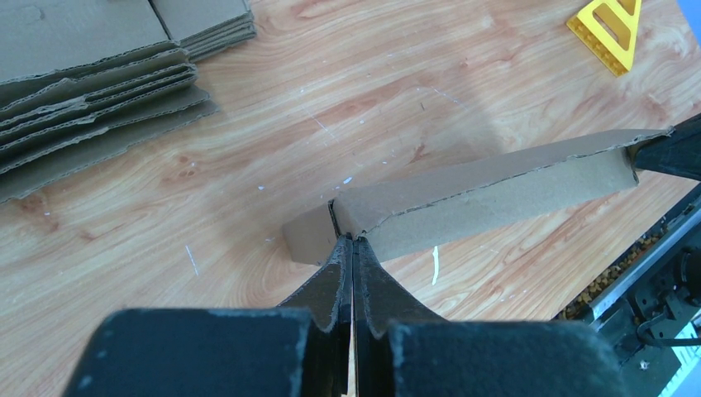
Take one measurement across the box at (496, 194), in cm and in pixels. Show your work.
Actual size ≈ 22.9 cm
Opposite edges: (287, 243), (631, 164)
Size in pixels = √((631 - 287)² + (243 - 164)²) = 353 px
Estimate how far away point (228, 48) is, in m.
0.281
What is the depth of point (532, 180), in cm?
18.7
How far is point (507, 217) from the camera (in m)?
0.181
